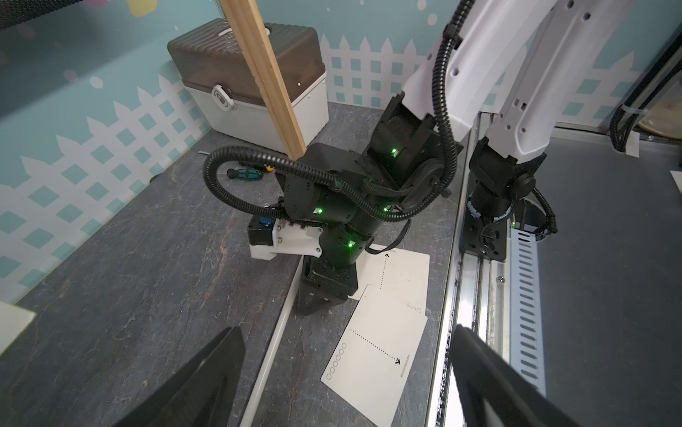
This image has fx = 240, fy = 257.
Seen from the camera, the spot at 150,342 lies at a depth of 0.369 metres.
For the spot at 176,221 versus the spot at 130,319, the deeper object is the spot at 176,221.
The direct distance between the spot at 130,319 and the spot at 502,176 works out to 0.624 metres.
